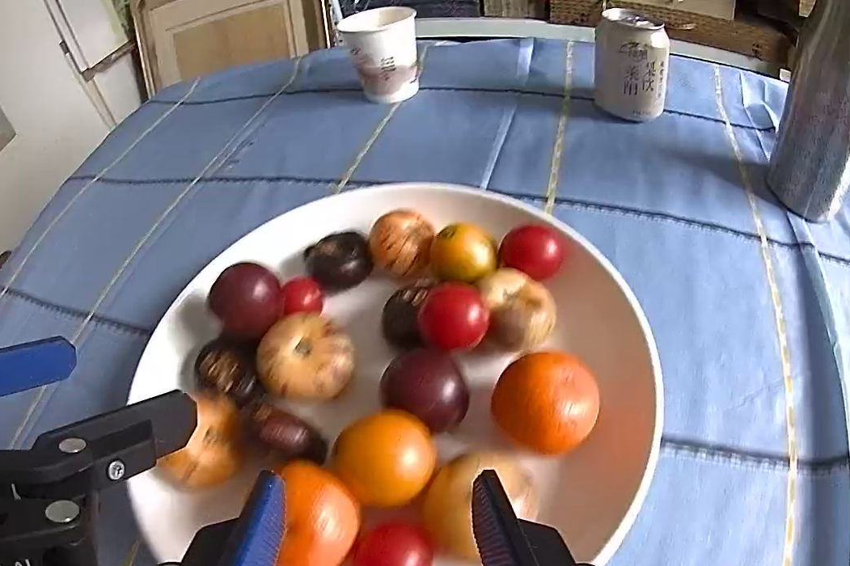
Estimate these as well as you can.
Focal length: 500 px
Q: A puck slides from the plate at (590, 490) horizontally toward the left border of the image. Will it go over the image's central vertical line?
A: yes
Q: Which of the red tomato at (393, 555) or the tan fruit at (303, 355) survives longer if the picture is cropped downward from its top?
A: the red tomato
